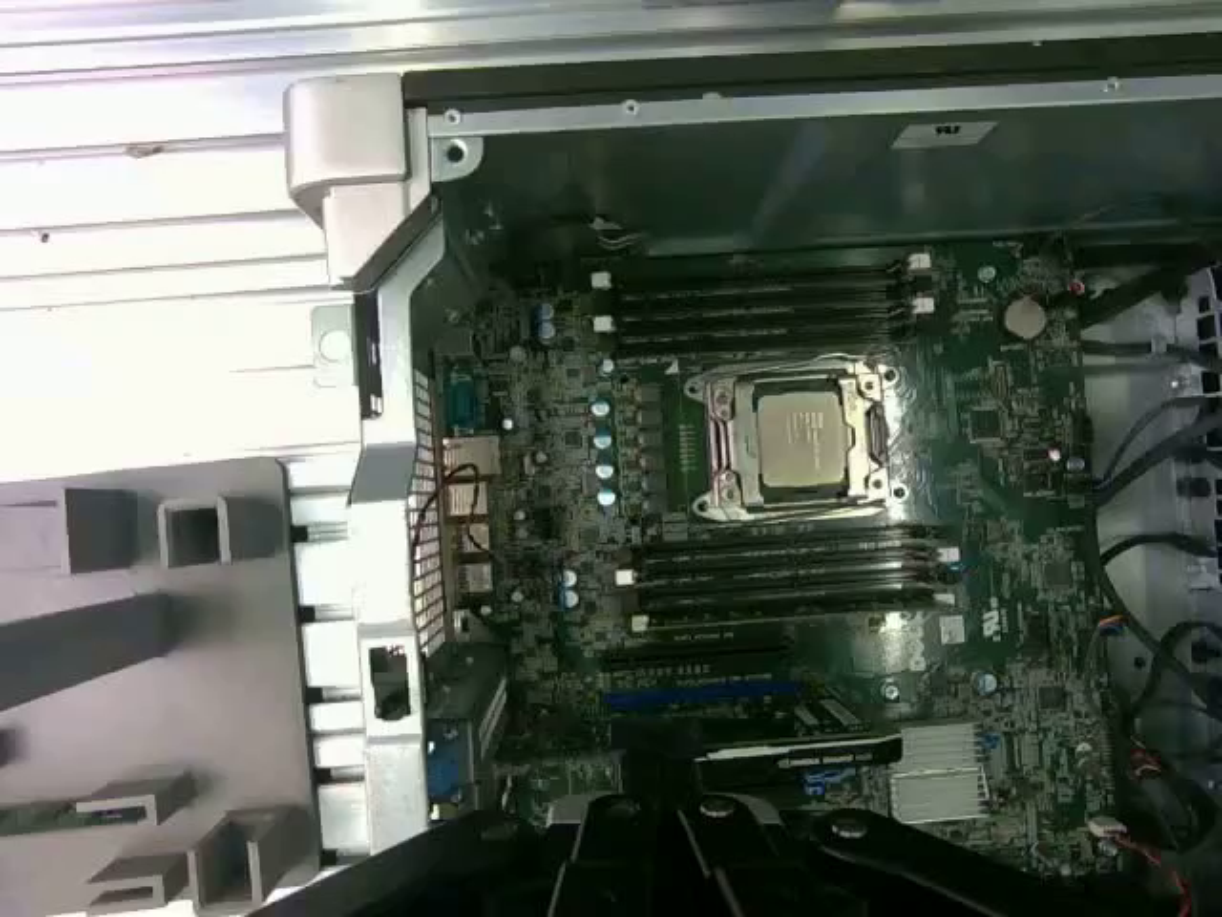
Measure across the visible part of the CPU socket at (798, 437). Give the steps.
Real size: about 8.4 cm
Edges: (709, 442), (887, 434)
Apparent size = sqrt((887 - 709)^2 + (442 - 434)^2) = 178 px
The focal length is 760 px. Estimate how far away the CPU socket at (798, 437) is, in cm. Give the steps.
Distance from the camera = focal length * real size / apparent size = 760 * 8.4 / 178 = 35.9 cm
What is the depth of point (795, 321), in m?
0.359
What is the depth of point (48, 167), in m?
0.375
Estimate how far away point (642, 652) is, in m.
0.351
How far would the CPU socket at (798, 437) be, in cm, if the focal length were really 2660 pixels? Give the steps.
Distance from the camera = focal length * real size / apparent size = 2660 * 8.4 / 178 = 125.5 cm
